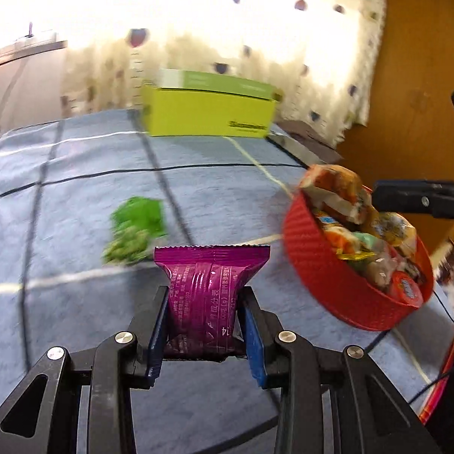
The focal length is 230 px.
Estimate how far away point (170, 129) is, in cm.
39.8
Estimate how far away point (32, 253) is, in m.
0.177
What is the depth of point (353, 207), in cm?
20.4
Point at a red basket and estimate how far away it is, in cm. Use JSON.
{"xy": [336, 286], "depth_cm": 17.1}
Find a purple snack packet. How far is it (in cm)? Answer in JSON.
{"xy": [207, 278], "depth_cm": 10.0}
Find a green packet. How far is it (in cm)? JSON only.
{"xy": [138, 223], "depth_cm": 18.3}
